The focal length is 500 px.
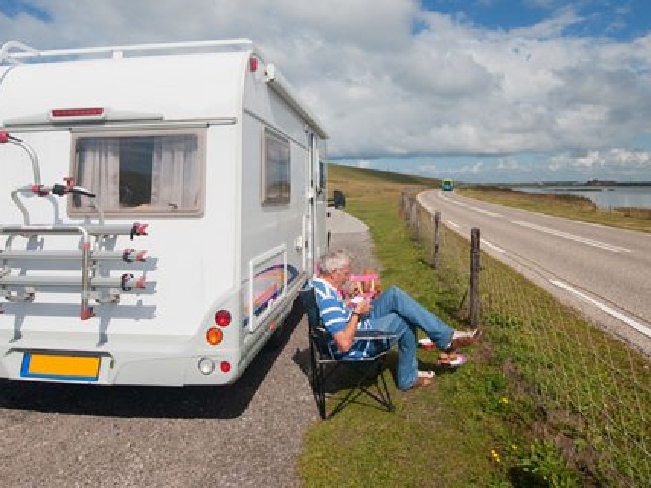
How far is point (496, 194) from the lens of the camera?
67.6 m

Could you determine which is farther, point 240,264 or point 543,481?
point 240,264

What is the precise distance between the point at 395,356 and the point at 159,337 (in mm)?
2797

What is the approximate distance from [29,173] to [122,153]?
78cm

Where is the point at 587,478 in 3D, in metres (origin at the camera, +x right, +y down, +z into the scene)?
(1.64, 1.46, 3.12)

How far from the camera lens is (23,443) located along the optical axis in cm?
394

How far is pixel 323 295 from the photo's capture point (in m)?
4.21

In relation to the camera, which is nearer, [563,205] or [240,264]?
[240,264]

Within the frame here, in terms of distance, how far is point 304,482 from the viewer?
333 centimetres

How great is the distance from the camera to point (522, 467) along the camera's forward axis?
333 centimetres

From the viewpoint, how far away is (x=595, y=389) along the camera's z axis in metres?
4.43

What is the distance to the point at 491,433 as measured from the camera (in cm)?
380

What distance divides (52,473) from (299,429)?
1775 millimetres

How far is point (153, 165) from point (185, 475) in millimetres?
2311

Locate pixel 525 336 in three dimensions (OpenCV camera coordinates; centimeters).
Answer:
(228, 105, 573)

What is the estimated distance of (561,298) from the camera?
26.1 feet

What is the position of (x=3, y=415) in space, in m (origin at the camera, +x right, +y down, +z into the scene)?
(-2.79, 1.49, 4.42)

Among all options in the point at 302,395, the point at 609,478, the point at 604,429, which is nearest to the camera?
the point at 609,478

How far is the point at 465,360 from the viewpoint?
17.1 feet

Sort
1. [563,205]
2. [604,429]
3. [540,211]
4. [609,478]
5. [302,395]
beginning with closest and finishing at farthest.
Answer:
[609,478]
[604,429]
[302,395]
[540,211]
[563,205]

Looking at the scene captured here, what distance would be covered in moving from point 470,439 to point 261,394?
2.00 metres

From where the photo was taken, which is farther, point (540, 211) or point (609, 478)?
point (540, 211)

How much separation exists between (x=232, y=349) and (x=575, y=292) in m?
6.84
